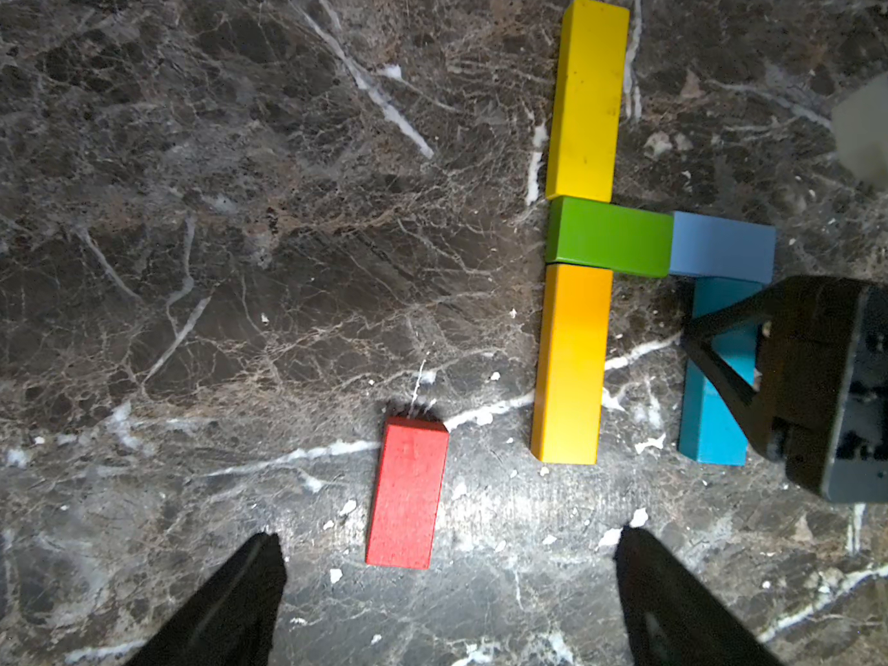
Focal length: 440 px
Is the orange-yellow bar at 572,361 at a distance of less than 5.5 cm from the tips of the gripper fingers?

No.

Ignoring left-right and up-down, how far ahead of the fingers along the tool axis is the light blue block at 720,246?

Roughly 14.9 cm.

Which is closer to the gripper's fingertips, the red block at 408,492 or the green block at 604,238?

The red block.

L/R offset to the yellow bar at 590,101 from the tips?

7.2 cm to the right.

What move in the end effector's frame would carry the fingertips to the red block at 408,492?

1.6 cm to the left / 7.5 cm down / 7.9 cm forward.

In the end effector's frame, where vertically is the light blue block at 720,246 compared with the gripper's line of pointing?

1.1 cm up.

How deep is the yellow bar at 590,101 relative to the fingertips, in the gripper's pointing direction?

Roughly 16.8 cm.

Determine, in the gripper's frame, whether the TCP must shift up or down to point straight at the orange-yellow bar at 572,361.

Down.

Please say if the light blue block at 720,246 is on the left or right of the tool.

Right.

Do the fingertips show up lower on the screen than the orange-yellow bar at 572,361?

Yes.

